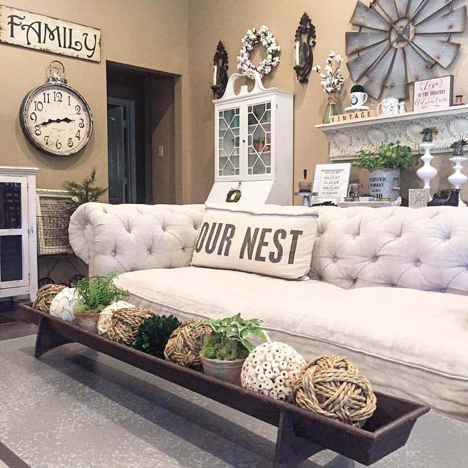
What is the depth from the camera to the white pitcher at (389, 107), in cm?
345.9
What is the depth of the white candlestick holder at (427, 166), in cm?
303.1
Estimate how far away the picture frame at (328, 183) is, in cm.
358.2
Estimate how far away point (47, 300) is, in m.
1.474
